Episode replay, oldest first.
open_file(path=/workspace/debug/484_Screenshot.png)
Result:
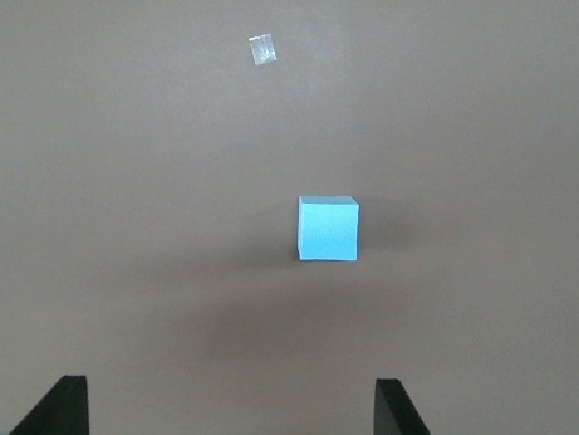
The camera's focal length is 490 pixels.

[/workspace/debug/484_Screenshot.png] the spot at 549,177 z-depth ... 550 millimetres
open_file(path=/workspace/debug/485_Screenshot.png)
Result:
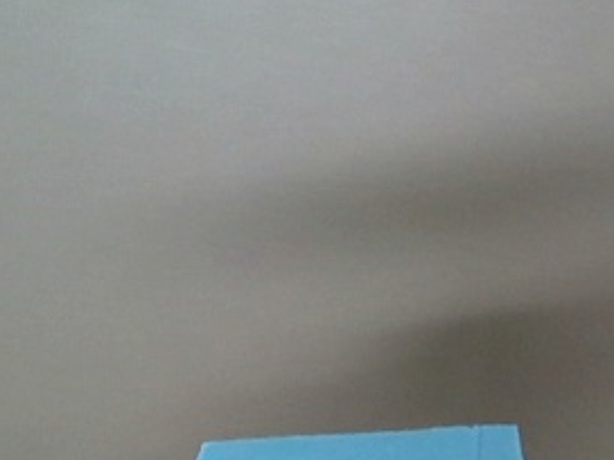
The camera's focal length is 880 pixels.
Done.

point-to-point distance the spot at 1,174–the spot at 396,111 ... 136 millimetres
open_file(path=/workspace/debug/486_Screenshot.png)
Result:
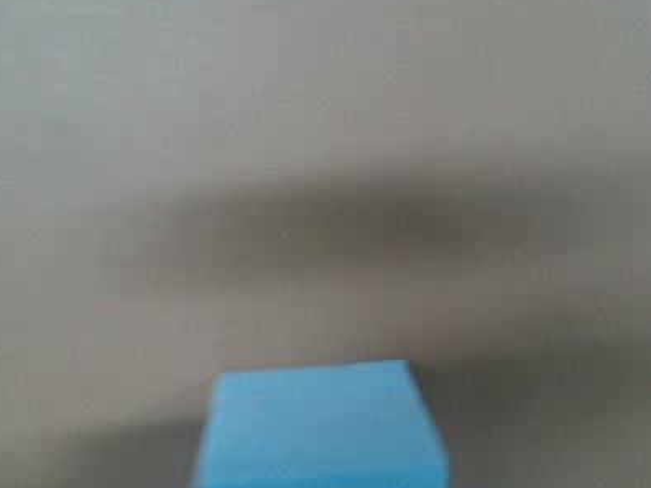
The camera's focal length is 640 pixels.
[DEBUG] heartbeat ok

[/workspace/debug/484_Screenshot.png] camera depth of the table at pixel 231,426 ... 592 millimetres
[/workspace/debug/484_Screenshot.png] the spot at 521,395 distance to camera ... 593 millimetres
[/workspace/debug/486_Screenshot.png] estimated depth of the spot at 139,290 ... 184 millimetres
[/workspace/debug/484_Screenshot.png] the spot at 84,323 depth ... 563 millimetres
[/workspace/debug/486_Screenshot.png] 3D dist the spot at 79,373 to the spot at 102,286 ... 29 millimetres
